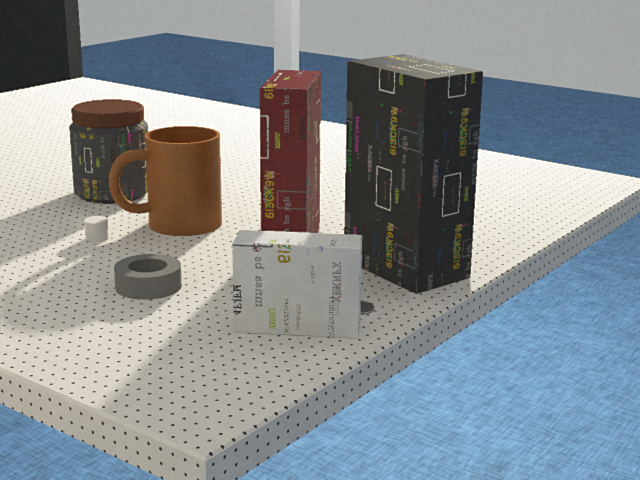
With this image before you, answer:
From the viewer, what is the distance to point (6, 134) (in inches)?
53.30

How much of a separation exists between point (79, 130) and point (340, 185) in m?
0.28

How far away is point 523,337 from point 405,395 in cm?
43.8

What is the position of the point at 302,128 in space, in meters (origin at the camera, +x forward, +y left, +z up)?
(0.891, 0.015, 0.094)

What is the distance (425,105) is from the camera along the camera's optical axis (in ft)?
2.67

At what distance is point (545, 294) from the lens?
2.87 m

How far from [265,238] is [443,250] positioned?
170 millimetres

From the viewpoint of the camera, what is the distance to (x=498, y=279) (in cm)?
90.5

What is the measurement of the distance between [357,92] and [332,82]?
15.631 feet

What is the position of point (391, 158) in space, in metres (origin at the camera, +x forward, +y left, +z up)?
(0.858, -0.058, 0.066)

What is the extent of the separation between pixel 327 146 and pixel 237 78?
4439 millimetres

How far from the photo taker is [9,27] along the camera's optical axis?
303.3 cm

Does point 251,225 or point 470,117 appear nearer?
point 470,117

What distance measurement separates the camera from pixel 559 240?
998mm

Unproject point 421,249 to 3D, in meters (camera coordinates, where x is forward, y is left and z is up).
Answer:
(0.855, -0.082, -0.008)

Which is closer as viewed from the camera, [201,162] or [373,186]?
[373,186]

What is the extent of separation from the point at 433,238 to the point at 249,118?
64.1 centimetres

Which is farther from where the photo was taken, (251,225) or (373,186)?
(251,225)

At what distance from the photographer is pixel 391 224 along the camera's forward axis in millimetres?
874

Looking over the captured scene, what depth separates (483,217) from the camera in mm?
1056

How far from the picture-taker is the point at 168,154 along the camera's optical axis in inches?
38.17
